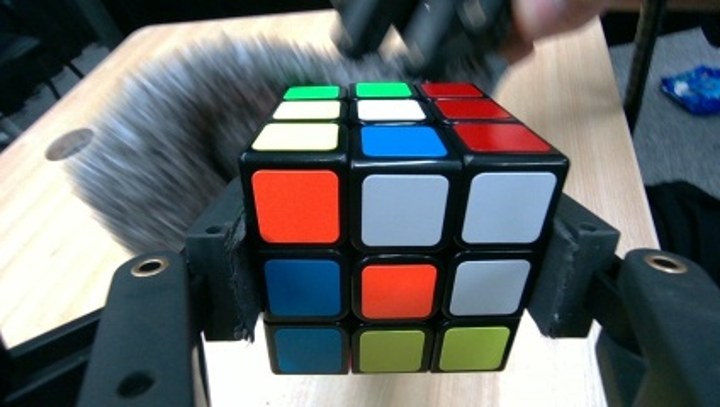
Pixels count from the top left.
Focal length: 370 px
range the surface at 299,324 to the surface at 5,251 (mm)	355
farther one between the surface at 299,324 and the surface at 323,22	surface at 323,22
farther one between the surface at 5,251 and the surface at 340,99	surface at 5,251
the surface at 197,328 depth from viewpoint (mm)	64
